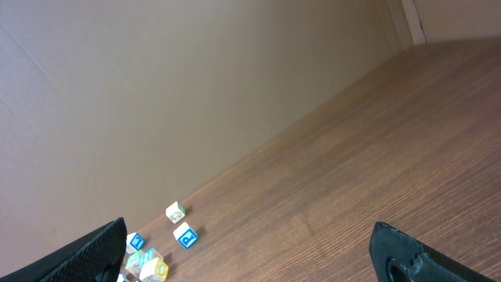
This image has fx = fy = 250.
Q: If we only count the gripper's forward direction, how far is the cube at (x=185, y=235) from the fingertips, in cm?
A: 26.8 cm
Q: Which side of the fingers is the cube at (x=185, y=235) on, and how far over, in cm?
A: 11.4 cm left
